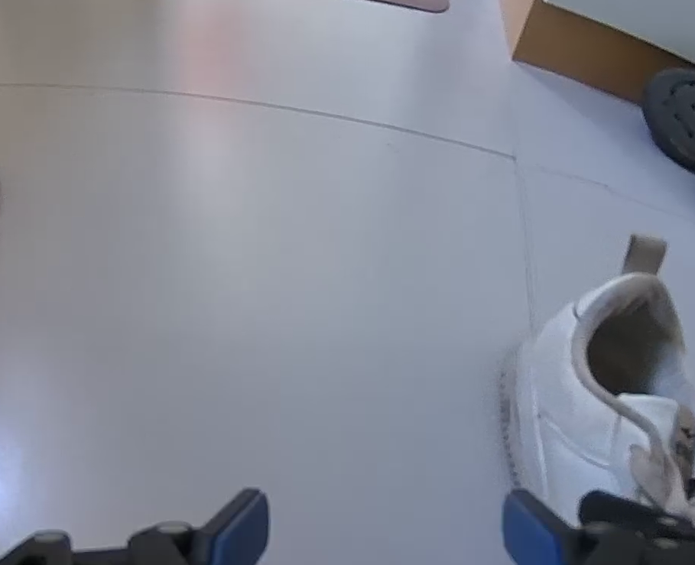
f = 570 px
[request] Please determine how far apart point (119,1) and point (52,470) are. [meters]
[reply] 0.604 m
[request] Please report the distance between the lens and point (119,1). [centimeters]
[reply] 62.3 cm
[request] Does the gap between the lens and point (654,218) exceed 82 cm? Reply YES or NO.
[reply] NO
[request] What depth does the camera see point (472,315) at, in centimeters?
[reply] 36.2 cm
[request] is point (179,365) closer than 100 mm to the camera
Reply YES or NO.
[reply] NO
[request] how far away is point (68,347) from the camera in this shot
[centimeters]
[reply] 30.5 cm
